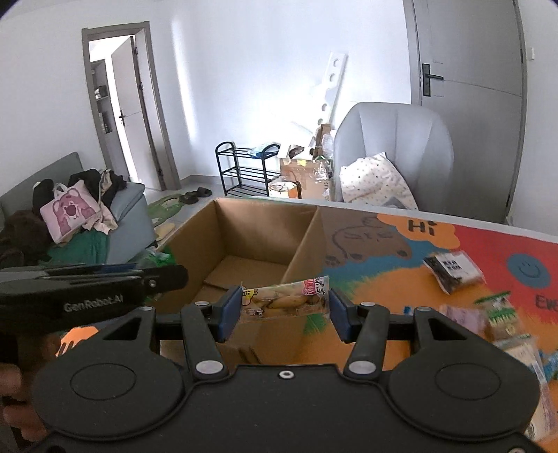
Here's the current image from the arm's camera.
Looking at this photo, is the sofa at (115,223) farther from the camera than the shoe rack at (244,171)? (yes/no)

no

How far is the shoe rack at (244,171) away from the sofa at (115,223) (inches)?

roughly 57.5 inches

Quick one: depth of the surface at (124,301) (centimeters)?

roughly 12.6 centimeters

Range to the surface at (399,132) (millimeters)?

roughly 935 millimeters

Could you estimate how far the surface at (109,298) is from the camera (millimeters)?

roughly 117 millimeters

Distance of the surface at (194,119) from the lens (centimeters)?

roughly 254.4 centimeters

